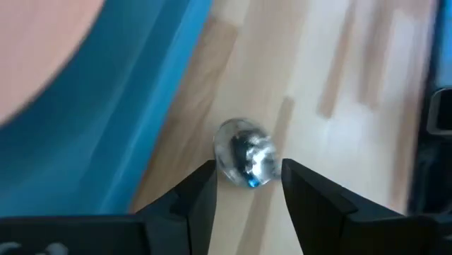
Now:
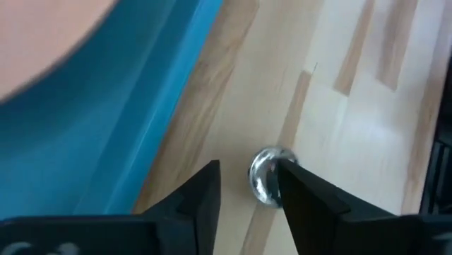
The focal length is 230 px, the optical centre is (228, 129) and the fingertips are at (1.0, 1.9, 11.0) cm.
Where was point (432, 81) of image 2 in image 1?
[408, 101]
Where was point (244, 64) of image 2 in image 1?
[225, 93]
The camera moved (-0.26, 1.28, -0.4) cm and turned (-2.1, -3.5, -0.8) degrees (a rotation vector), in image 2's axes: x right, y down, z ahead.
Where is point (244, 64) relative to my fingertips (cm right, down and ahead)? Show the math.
Match in image 1: (225, 93)
Lens distortion: small
With the camera's turn undone = (225, 93) rotated by (2.1, 3.5, 0.8) degrees = (240, 84)
Shift in y = 84 - 64 = 20 px
Pixels from centre = 84 - 129 = -45 px
Depth = (focal length * move down - pixels from centre * move ahead) / shift = (230 * 1.28 - (-45) * (-0.4)) / 20 = (294.4 - 18) / 20 = 276.4 / 20 = 13.8 cm
Right of the camera = (x - centre x) * depth / focal length = (244 - 228) * 13.8 / 230 = 1.0 cm
Down from the camera = (y - centre y) * depth / focal length = (64 - 129) * 13.8 / 230 = -3.9 cm
From the fingertips = (right, down, depth) - fingertips = (1.0, -3.9, 13.8) - (1.0, 1.9, 11.0) = (0.0, -5.8, 2.8) cm
Between the fingers? no
